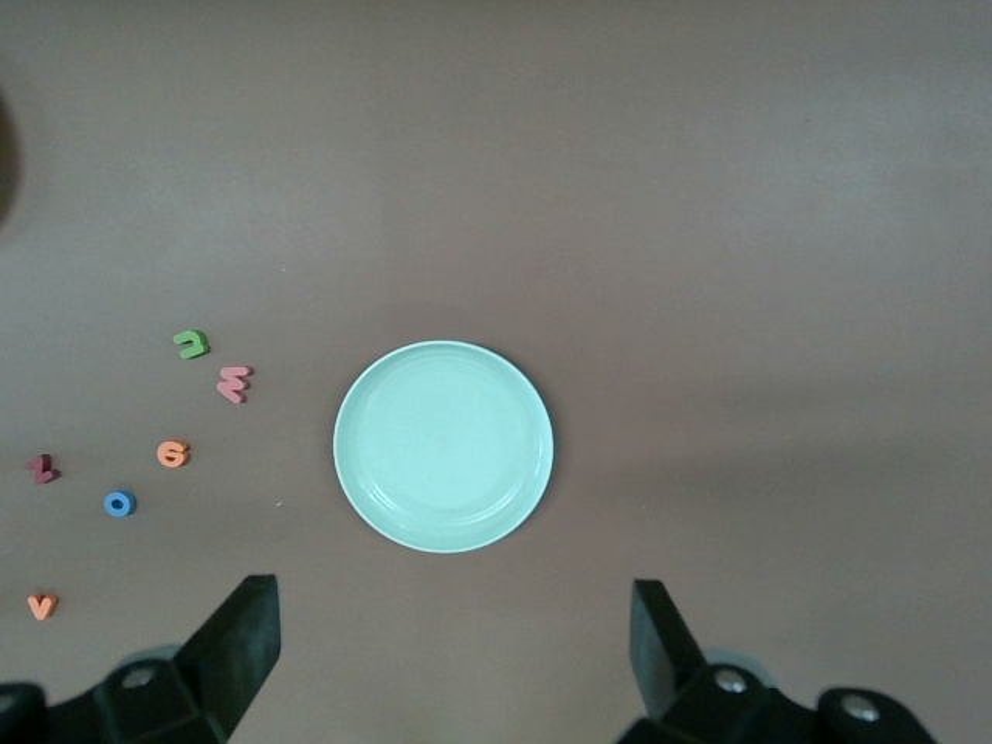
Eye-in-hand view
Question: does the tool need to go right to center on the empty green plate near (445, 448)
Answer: no

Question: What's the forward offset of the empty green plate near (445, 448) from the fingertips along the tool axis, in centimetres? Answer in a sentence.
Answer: Counting only the direction the gripper points, the empty green plate near (445, 448) is ahead of the jaw tips by 39.5 cm.

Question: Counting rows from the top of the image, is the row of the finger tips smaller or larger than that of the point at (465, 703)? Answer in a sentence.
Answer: The row number is smaller for the finger tips.

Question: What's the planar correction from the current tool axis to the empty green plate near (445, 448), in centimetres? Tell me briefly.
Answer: It's 3.6 cm left and 5.6 cm down.

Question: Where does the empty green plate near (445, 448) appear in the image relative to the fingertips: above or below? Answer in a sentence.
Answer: In the image, the empty green plate near (445, 448) is above the fingertips.

